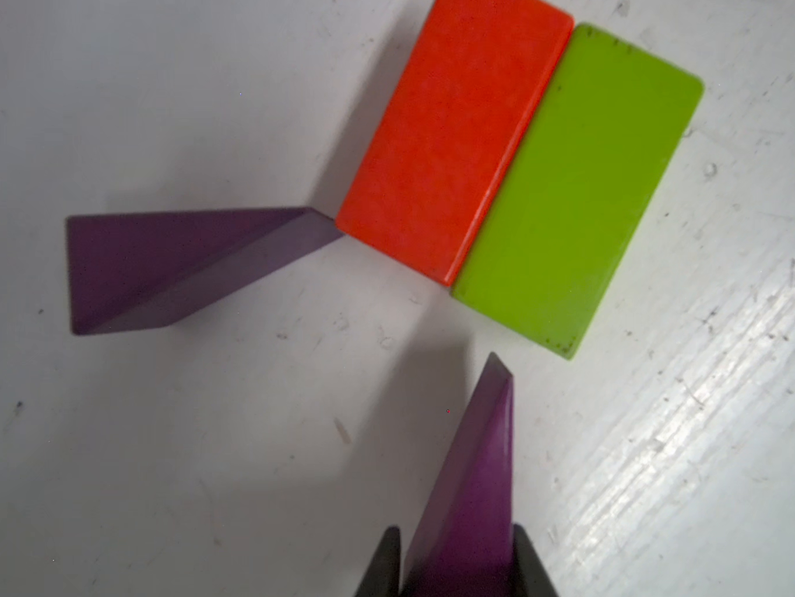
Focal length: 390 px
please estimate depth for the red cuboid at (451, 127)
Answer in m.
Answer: Somewhere near 0.084 meters.
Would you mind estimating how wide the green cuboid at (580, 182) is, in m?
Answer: 0.029 meters
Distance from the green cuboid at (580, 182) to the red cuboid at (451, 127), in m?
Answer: I'd say 0.029 meters.
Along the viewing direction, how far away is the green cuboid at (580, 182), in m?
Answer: The green cuboid at (580, 182) sits about 0.082 meters away.
